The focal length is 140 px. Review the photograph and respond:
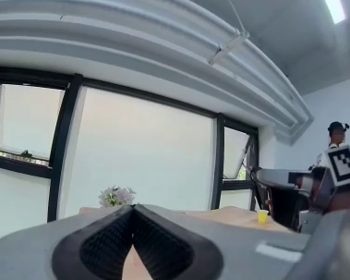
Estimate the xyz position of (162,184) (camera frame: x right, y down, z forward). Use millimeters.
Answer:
(-110, 450, 1387)

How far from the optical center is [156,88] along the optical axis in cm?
129.0

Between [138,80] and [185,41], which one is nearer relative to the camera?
[185,41]

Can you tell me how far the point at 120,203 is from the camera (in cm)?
64.4

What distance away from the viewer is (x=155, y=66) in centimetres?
112.0

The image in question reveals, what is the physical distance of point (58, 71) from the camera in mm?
888

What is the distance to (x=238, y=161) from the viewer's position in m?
2.202

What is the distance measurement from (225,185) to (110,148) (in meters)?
1.488

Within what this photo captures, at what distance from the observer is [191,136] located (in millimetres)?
1644

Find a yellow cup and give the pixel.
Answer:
[261, 216]

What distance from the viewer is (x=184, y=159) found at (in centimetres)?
155.4

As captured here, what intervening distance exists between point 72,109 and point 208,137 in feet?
4.992

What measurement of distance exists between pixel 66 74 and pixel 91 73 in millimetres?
248

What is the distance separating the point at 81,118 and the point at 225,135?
1833mm

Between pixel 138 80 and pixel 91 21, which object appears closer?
pixel 91 21

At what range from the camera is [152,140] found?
1.383m

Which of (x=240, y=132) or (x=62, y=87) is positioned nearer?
(x=62, y=87)

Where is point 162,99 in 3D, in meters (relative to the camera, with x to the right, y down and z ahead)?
(-0.115, -0.427, 1.442)
